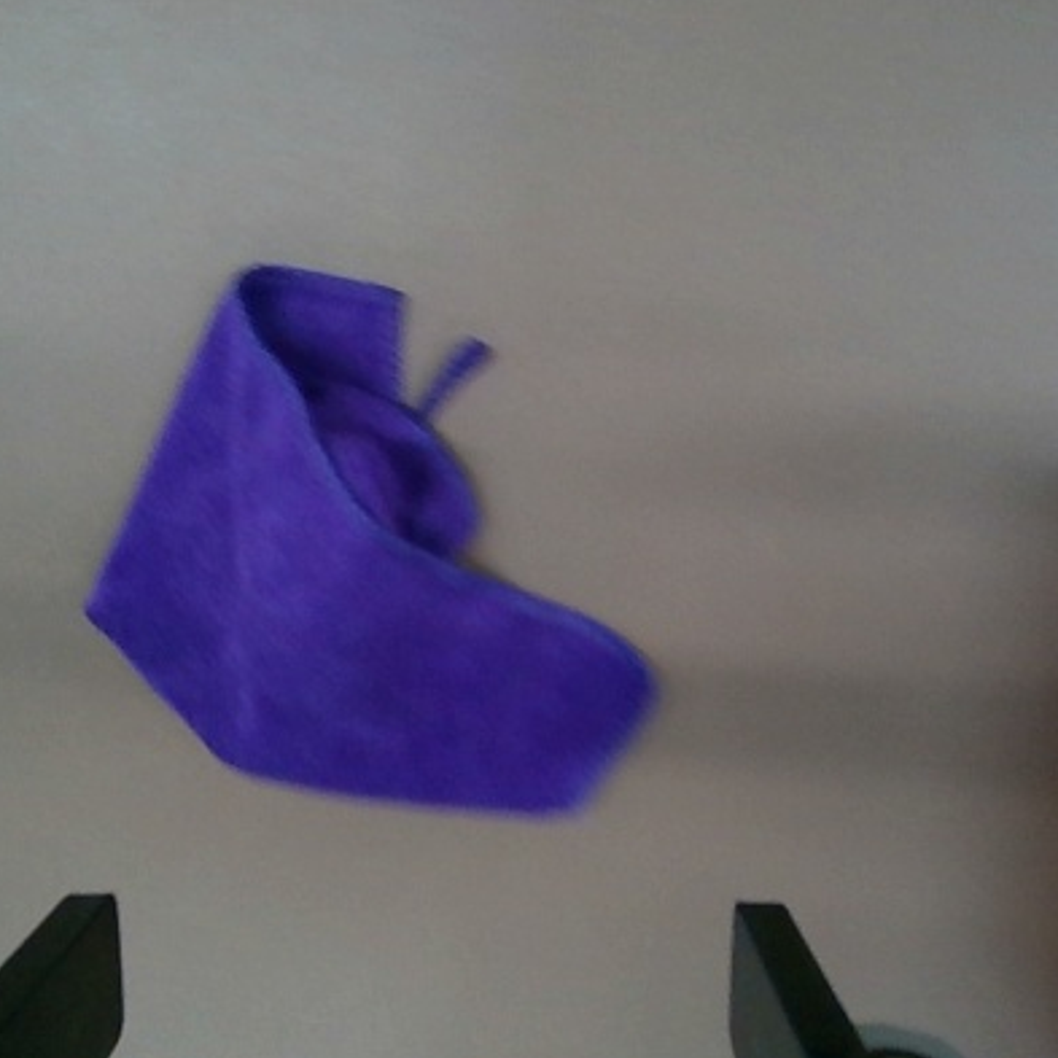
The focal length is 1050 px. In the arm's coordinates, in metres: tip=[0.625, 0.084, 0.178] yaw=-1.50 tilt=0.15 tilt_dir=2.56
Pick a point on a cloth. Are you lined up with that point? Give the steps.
Cloth: pixel (351, 607)
Spot straight below the gripper: (518, 592)
Error right in the picture ≈ -0.048 m
Error up in the picture ≈ 0.004 m
Picture right, in the arm's axes = (cos(yaw), sin(yaw)) = (cos(-1.50), sin(-1.50)) = (0.071, -0.997)
Picture up, in the arm's axes = (-sin(yaw), cos(yaw)) = (0.997, 0.071)
Move = error right × picture right + error up × picture up = -0.048 × (0.071, -0.997) + 0.004 × (0.997, 0.071) = (0.001, 0.048) m
New position = tip + move = (0.625, 0.084) + (0.001, 0.048) = (0.626, 0.132) m
Length of the move = √(0.001² + 0.048²) = 0.048 m
Lined up (within 0.02 m)? 0.048 ≥ 0.02, so no
